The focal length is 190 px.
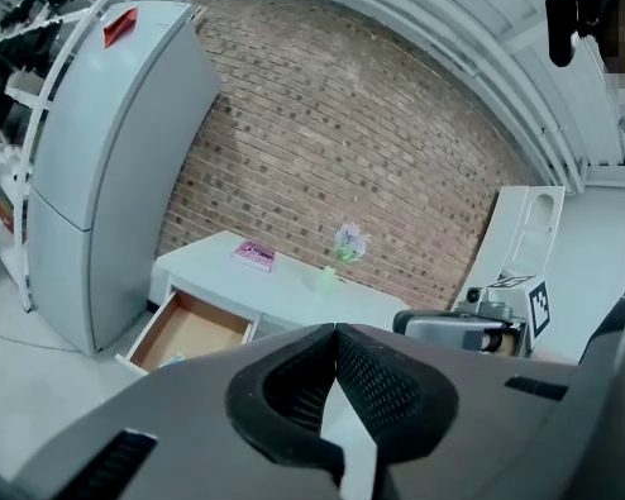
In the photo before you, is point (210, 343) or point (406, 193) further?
point (406, 193)

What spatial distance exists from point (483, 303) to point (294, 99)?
1289 millimetres

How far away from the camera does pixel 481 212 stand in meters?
1.21

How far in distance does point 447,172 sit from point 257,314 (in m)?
1.49

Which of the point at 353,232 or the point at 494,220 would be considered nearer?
the point at 353,232

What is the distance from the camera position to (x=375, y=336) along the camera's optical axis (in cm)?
9.5

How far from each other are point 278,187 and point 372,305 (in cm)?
85.1

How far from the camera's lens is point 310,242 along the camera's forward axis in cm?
117.7

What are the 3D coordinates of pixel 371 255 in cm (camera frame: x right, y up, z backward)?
(39.1, -3.8, -122.6)

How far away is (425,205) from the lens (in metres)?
1.17

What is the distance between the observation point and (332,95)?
37.52 inches

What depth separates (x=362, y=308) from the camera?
2.909 ft

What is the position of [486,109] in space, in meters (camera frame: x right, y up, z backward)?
(1.508, 1.224, -0.985)

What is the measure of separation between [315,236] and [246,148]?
0.67 m

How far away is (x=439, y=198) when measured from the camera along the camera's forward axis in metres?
1.16

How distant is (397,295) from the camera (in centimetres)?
131.9

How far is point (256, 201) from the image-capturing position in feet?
3.58

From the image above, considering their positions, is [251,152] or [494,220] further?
[494,220]

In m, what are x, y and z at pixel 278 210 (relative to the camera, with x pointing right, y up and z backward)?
(-0.202, 0.232, -1.114)

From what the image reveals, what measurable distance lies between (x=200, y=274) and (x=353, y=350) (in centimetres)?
61.7

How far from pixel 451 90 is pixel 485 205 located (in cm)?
101.4
